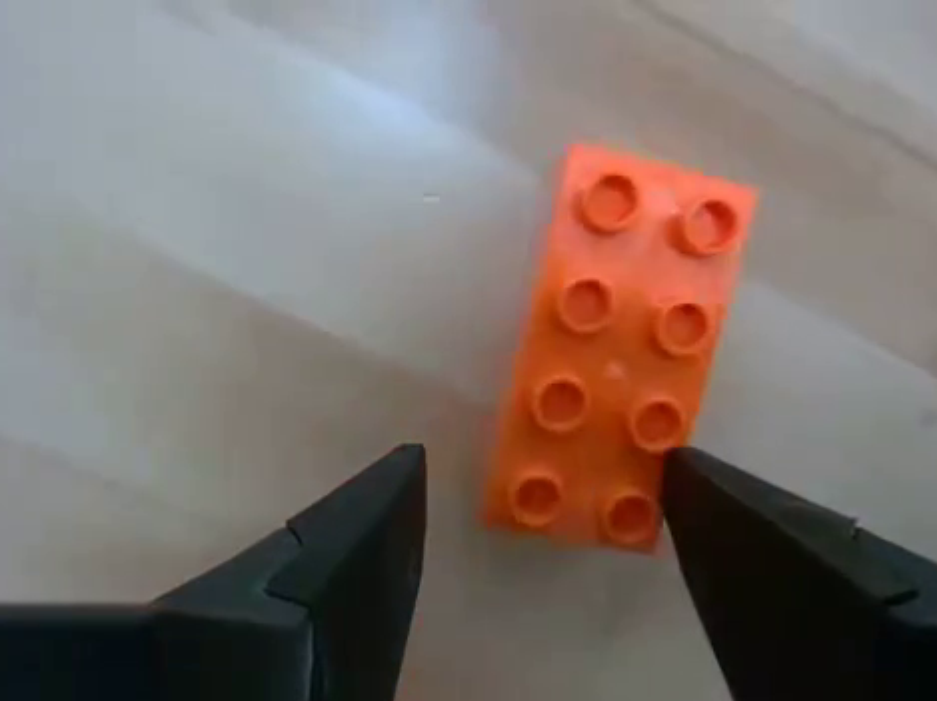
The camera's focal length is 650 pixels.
* **tool-frame move to the orange two-by-four brick @ (618, 350):** right 0.4 inches / up 0.8 inches / forward 0.1 inches
